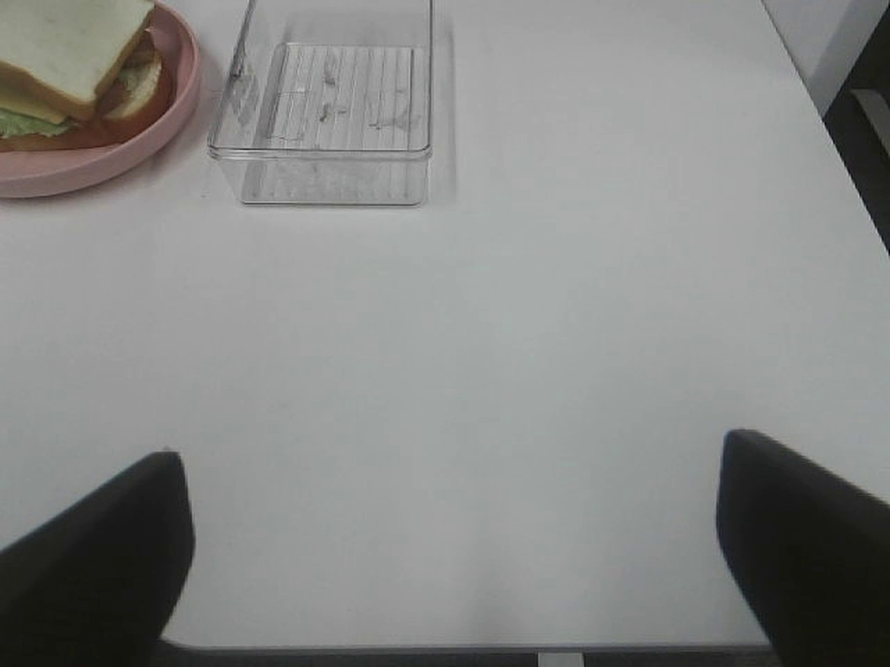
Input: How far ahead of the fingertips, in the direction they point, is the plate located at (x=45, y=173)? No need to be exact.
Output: 33 cm
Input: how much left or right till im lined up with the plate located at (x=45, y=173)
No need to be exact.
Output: Left by 23 cm
